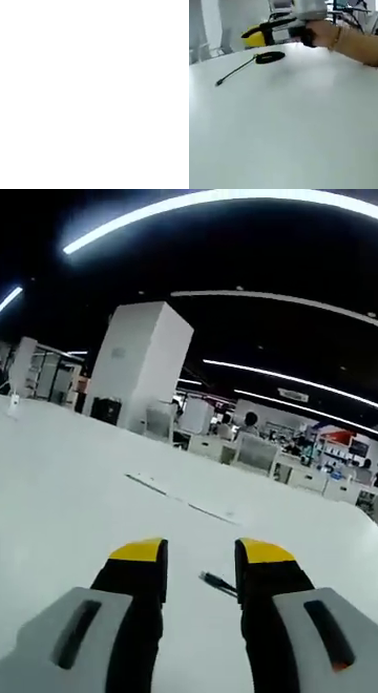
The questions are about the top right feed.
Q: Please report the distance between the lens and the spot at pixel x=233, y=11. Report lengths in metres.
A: approx. 4.868 metres
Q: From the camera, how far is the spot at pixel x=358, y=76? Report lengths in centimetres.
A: approx. 33.6 centimetres
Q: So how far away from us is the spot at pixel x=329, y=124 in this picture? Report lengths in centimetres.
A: approx. 21.2 centimetres
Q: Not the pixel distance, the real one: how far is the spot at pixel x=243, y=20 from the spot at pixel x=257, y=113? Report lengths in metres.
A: approx. 5.317 metres
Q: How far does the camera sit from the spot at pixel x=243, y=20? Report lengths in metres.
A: approx. 4.924 metres
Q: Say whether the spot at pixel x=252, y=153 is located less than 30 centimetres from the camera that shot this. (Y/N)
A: Y
